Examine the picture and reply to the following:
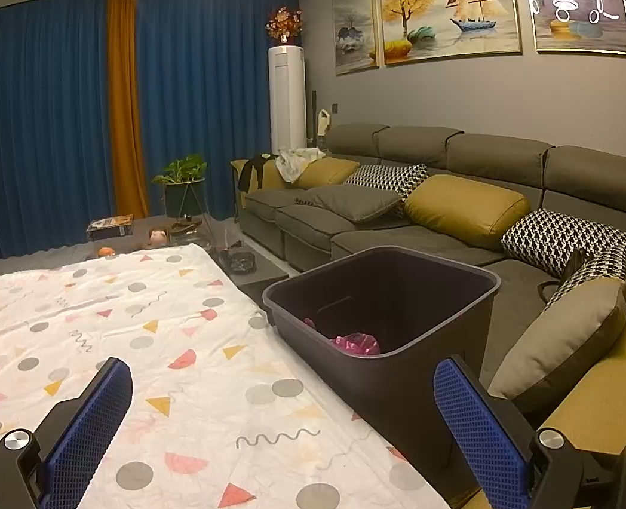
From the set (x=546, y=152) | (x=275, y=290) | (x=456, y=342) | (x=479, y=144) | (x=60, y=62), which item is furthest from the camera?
(x=60, y=62)

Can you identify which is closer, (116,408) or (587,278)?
(116,408)

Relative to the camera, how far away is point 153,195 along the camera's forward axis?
3.190m

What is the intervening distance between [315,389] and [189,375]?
136 millimetres

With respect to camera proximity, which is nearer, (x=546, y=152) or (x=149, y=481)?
(x=149, y=481)

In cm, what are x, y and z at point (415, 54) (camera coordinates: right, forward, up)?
(75.1, 227.7, 140.8)

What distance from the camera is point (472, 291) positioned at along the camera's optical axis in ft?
1.462

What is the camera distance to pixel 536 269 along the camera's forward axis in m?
1.293

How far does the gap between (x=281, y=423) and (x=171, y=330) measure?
22.3cm

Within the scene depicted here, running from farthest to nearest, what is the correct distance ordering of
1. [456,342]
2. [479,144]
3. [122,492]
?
[479,144]
[456,342]
[122,492]

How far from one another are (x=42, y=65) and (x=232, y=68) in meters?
1.852

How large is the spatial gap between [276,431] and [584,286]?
0.626 m

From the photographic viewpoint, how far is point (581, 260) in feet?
3.115

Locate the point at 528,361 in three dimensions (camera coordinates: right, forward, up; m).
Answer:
(0.355, 0.511, -0.170)

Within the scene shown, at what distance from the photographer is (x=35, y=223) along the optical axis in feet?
8.665

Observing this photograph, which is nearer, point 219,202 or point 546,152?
point 546,152

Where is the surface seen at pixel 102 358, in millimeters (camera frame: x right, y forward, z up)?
(-249, 377, -125)

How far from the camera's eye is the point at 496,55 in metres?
1.737

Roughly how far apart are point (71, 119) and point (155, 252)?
2.841 m

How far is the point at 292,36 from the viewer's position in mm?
3199

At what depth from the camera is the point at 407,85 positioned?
7.981 ft

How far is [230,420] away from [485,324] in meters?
0.292

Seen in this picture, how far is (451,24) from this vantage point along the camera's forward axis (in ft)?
6.329
